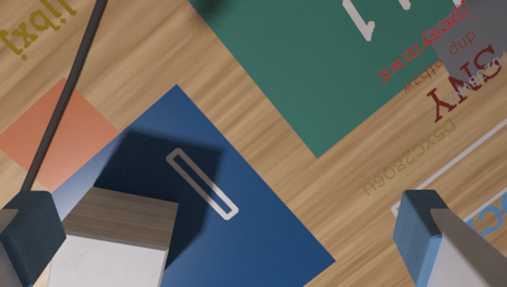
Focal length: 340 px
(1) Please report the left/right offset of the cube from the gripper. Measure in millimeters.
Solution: 54 to the left
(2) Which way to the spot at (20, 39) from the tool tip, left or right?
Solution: left
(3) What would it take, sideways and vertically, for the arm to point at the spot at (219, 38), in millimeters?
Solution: 11 to the left and 32 up
